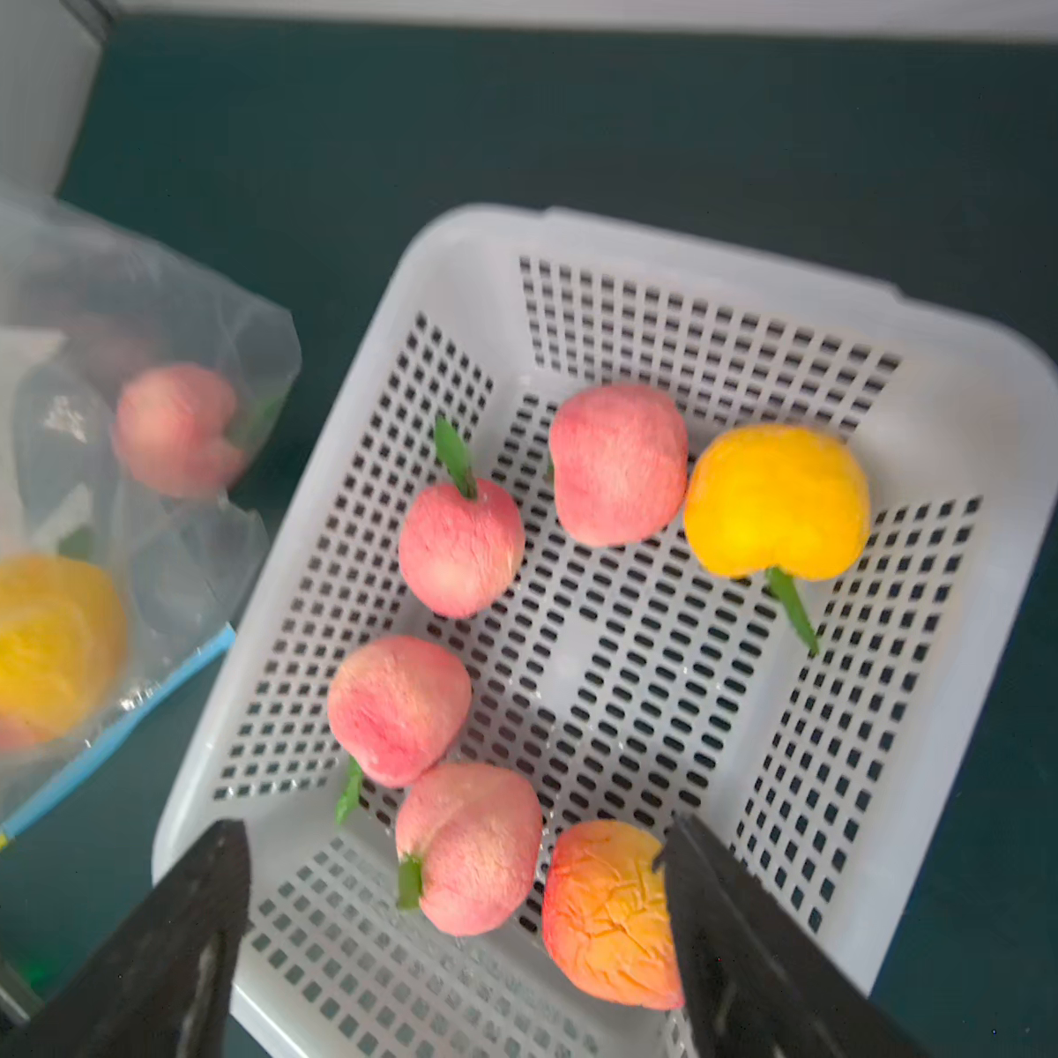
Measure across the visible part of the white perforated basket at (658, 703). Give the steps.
True size ≈ 26.6 cm
Opposite edges: (272, 550), (941, 806)
Size in pixels = √((941 - 272)² + (806 - 550)²) = 716 px
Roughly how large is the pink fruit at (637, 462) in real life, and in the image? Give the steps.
True size ≈ 6.1 cm
Opposite edges: (554, 472), (688, 456)
Size in pixels = √((688 - 554)² + (472 - 456)²) = 135 px
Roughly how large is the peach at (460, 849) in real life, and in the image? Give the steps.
True size ≈ 6.6 cm
Opposite edges: (397, 849), (538, 849)
Size in pixels = 538 - 397 = 141 px
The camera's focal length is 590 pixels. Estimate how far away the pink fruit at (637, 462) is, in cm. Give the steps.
Distance = focal length · true size / size in pixels = 590 · 6.1 / 135 = 26.7 cm
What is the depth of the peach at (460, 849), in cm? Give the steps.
Distance = focal length · true size / size in pixels = 590 · 6.6 / 141 = 27.6 cm
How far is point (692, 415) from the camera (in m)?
0.31
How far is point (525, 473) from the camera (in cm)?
35.9
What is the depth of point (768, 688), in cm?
29.4
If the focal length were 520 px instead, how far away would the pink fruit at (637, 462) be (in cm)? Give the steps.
Distance = focal length · true size / size in pixels = 520 · 6.1 / 135 = 23.5 cm
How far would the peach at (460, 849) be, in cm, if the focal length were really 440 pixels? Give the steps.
Distance = focal length · true size / size in pixels = 440 · 6.6 / 141 = 20.6 cm
